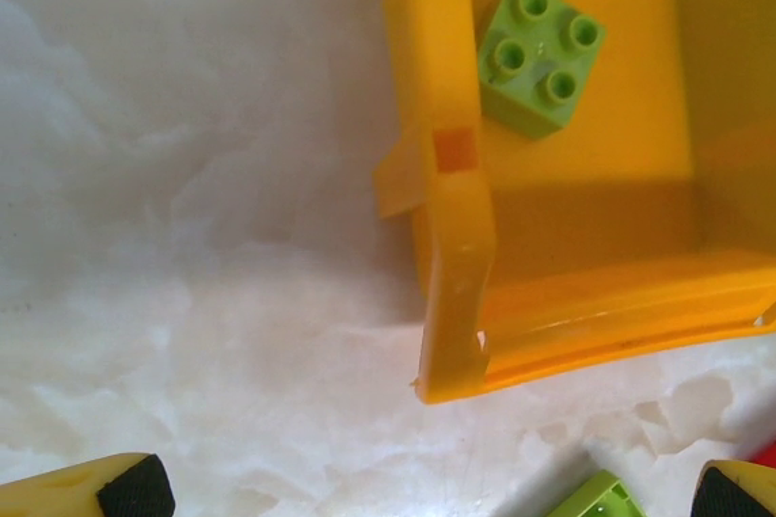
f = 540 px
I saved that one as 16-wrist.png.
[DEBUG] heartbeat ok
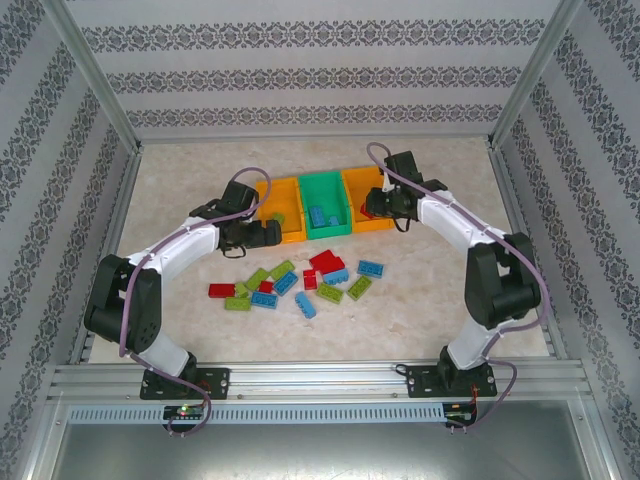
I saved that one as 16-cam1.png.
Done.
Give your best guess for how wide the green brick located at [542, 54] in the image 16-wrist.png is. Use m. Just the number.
0.031
